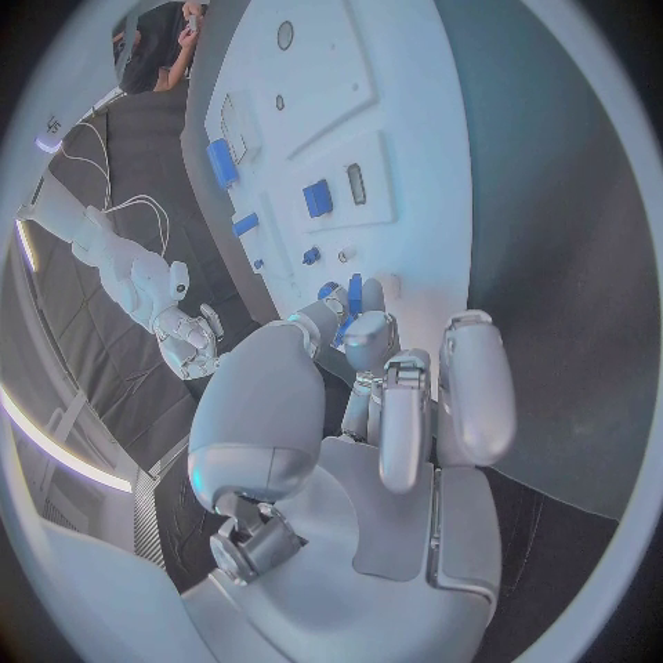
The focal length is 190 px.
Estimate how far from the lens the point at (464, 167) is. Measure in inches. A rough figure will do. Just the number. 3
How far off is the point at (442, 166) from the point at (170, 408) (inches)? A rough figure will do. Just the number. 56
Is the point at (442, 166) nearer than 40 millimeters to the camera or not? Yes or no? No
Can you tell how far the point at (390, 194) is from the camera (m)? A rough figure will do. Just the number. 0.11
